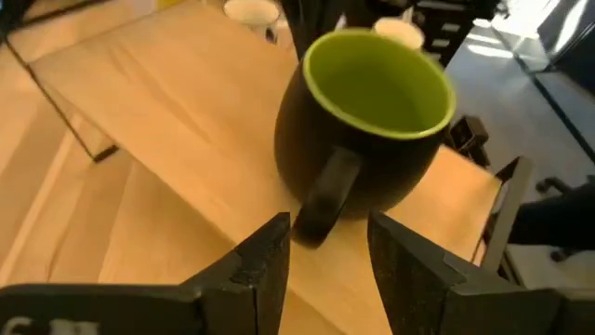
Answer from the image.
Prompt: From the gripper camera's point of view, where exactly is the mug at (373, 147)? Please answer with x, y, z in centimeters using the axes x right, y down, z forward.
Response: 3.6, -1.1, 15.0

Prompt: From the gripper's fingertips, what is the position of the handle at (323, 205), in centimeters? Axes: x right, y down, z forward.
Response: 0.1, -0.3, 3.2

